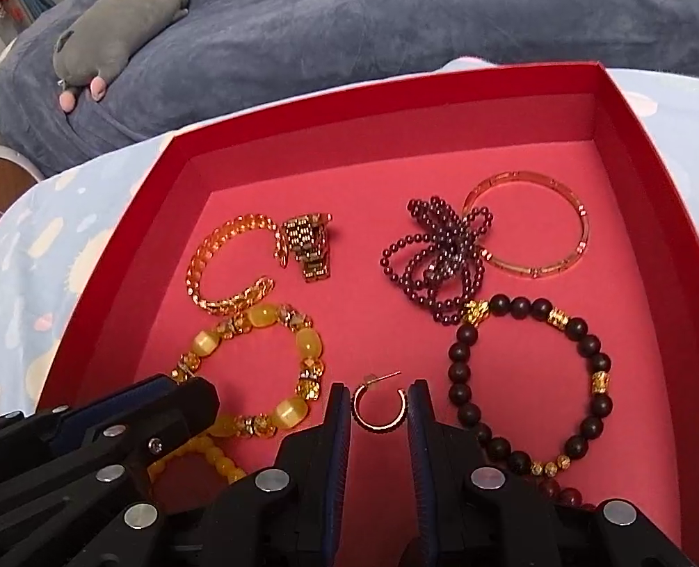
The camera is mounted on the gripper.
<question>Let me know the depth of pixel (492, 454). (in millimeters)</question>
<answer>Estimated at 122 mm.</answer>
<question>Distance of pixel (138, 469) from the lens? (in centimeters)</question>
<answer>Close to 9.3 cm.</answer>
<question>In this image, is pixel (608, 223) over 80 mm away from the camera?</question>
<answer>Yes</answer>
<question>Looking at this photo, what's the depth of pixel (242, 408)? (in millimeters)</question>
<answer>The depth is 168 mm.</answer>
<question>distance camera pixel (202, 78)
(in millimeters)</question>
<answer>About 734 mm.</answer>
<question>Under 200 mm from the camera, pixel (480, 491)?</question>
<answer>Yes</answer>
